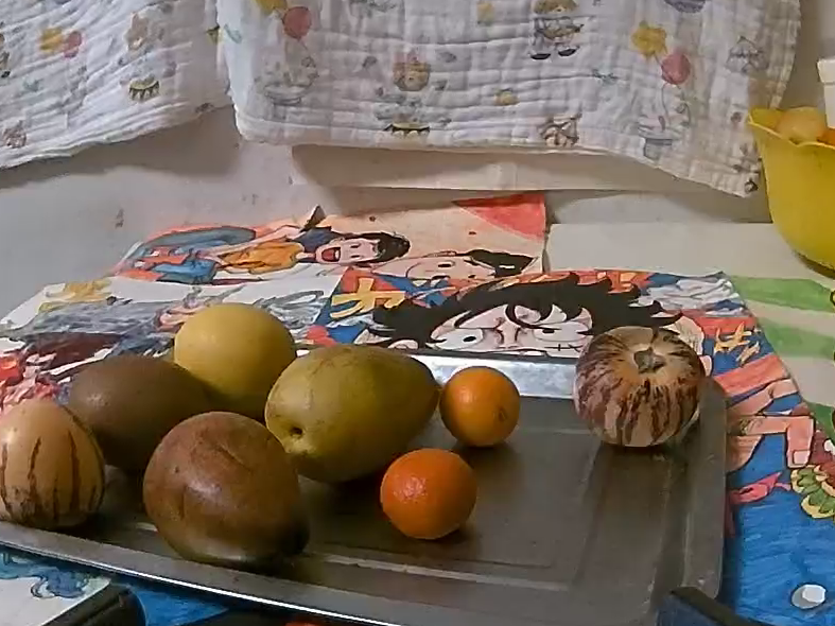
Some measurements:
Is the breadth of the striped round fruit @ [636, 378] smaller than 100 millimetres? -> Yes.
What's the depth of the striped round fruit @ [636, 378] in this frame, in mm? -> 297 millimetres.
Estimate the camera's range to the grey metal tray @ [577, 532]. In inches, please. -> 10.8 inches.
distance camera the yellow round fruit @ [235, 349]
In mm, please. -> 361 millimetres.
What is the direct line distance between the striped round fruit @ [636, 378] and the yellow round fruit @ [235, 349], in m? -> 0.180 metres.
